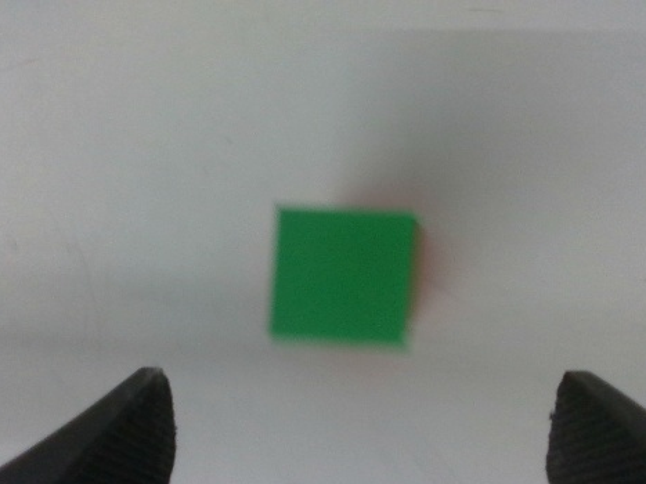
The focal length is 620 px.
Compute the distance along the gripper's forward axis from the finger tips to the green cube. (in cm) Number only.
Answer:
9.9
